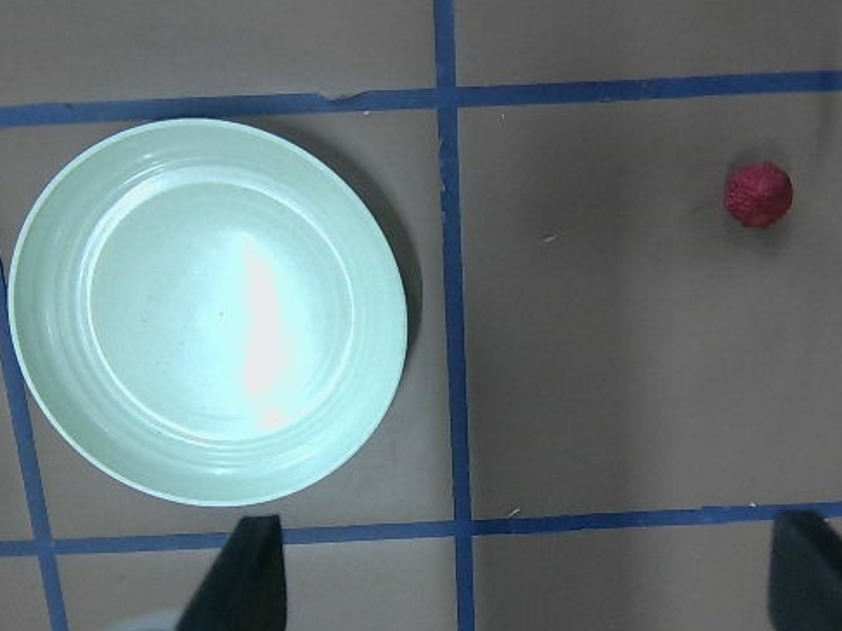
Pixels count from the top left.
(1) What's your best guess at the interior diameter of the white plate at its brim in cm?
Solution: approx. 19.0 cm
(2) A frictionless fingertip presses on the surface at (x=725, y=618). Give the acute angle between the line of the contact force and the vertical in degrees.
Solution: approx. 0°
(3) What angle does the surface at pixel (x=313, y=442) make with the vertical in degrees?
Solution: approx. 68°
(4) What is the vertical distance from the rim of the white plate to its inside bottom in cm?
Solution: approx. 1.8 cm
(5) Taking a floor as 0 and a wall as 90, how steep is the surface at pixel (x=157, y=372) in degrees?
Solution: approx. 3°
